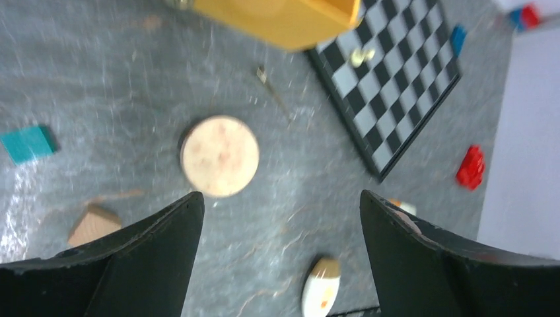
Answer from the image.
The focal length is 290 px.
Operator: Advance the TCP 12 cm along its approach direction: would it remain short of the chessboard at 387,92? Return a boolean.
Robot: true
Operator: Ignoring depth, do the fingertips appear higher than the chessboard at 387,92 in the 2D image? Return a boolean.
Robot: False.
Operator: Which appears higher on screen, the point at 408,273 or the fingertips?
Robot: The fingertips are higher in the picture.
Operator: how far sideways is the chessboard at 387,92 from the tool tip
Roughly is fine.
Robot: Just about 17 cm to the right.
